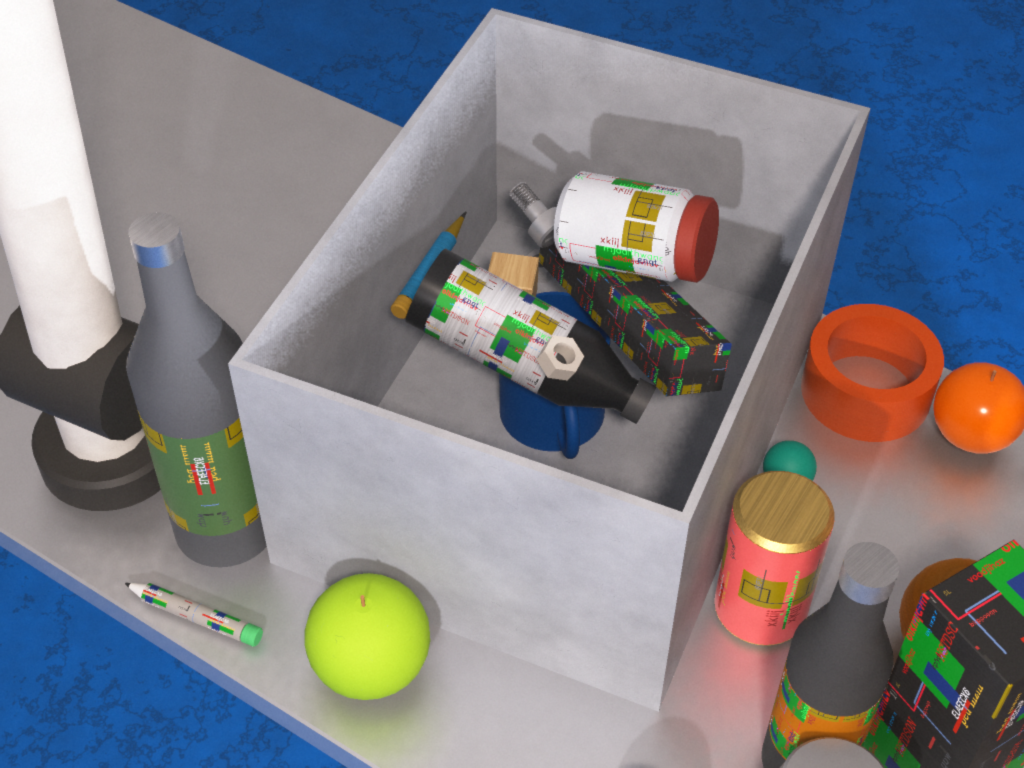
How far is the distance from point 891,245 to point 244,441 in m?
1.515

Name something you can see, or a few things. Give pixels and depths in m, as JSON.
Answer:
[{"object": "nut", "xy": [566, 351], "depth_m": 1.026}, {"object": "jar", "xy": [636, 227], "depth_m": 1.048}]

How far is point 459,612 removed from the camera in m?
1.035

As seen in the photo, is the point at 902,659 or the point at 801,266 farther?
the point at 801,266

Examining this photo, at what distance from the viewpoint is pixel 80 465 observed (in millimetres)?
1111

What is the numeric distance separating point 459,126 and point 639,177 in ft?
0.520

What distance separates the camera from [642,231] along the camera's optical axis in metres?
1.047

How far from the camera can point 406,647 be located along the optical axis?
0.983 metres

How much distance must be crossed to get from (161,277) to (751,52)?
74.30 inches

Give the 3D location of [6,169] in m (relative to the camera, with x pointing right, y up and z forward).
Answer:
(-0.306, 0.130, 0.913)

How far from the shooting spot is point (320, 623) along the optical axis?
98.6cm

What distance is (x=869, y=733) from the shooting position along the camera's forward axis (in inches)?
38.82

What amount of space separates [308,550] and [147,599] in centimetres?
12.0

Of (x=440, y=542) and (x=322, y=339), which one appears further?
(x=322, y=339)

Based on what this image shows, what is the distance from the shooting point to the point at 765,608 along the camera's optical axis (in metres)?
1.014

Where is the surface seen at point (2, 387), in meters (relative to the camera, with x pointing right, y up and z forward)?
(-0.361, -0.002, 1.068)

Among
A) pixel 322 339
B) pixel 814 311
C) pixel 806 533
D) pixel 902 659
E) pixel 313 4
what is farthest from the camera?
pixel 313 4

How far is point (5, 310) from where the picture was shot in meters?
1.260
